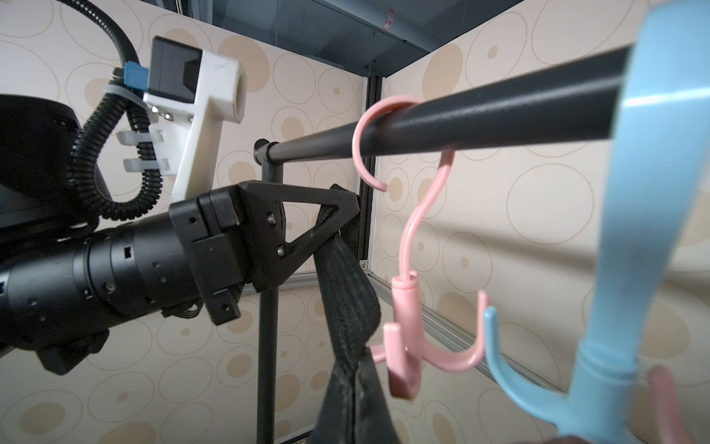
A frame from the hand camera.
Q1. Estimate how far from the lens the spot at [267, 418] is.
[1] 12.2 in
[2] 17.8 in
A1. [1]

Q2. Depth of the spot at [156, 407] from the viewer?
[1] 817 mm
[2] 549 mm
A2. [2]

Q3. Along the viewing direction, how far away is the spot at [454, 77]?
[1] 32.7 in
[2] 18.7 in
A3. [2]

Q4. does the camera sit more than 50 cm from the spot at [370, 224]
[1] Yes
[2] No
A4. [1]

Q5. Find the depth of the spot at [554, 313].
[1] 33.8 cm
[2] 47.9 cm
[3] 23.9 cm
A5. [1]

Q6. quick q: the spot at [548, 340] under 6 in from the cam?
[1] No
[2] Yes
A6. [1]

